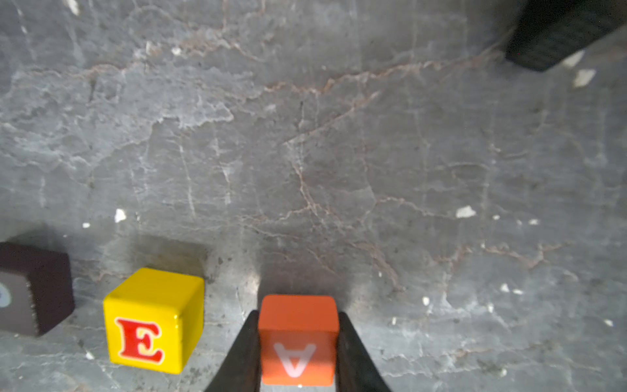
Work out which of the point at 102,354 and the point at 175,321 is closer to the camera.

The point at 175,321

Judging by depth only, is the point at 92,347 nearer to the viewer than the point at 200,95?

No

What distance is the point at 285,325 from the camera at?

0.079 meters

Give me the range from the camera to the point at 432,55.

0.071 meters

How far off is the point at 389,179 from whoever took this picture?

0.081 meters

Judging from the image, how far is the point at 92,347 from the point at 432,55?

0.189 meters

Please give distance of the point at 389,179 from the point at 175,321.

0.092 meters

